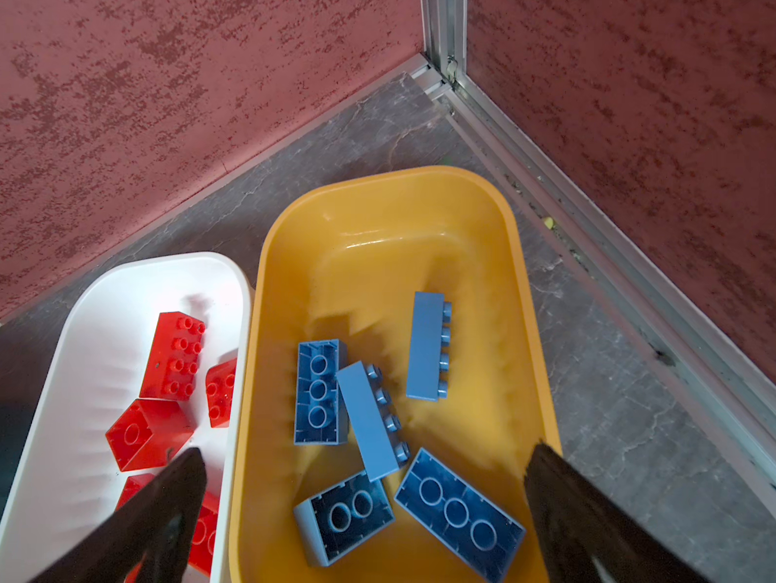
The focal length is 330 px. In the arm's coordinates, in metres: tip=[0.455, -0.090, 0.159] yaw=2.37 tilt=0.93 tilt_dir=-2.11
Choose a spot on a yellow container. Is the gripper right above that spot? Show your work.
Yellow container: pixel (405, 197)
Spot straight below the gripper: (413, 455)
Gap right in the picture ≈ 0.009 m (as if seen from straight overhead; perspective puts the point's pixel left of the landing spot)
Gap up in the picture ≈ 0.155 m
Picture right, in the arm's axes = (cos(yaw), sin(yaw)) = (cos(2.37), sin(2.37)) = (-0.717, 0.697)
Picture up, in the arm's axes = (-sin(yaw), cos(yaw)) = (-0.697, -0.717)
Move = gap right × picture right + gap up × picture up = 0.009 × (-0.717, 0.697) + 0.155 × (-0.697, -0.717) = (-0.114, -0.105) m
Goal = tip + move = (0.455, -0.090) + (-0.114, -0.105) = (0.341, -0.195) m
Length of the move = √((-0.114)² + (-0.105)²) = 0.155 m
Lined up (within 0.02 m)? 0.155 ≥ 0.02, so no
